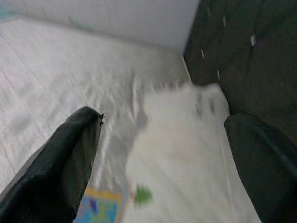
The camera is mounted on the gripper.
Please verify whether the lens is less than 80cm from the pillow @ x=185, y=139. yes
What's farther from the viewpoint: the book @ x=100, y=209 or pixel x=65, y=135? the book @ x=100, y=209
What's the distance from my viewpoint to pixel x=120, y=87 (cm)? approx. 88.3cm
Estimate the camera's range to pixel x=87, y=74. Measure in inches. approx. 35.9in
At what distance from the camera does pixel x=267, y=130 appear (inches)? approx. 2.9in
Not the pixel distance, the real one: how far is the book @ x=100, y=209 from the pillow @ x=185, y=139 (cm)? approx. 26.1cm
